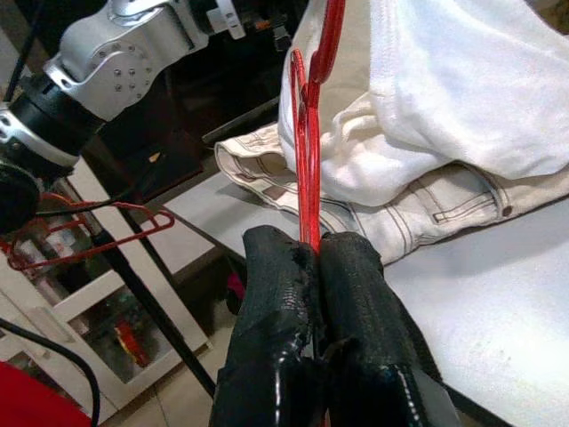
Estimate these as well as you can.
- Camera-wise, the point at (315, 169) or the point at (97, 63), which is closer?
- The point at (315, 169) sits closer.
- Taking 40 centimeters as the threshold, is the point at (116, 29) beyond it from the camera?
- No
- From where this photo was taken, how far away is the point at (148, 68)? Answer in centimetres.
- About 28.4 centimeters from the camera.
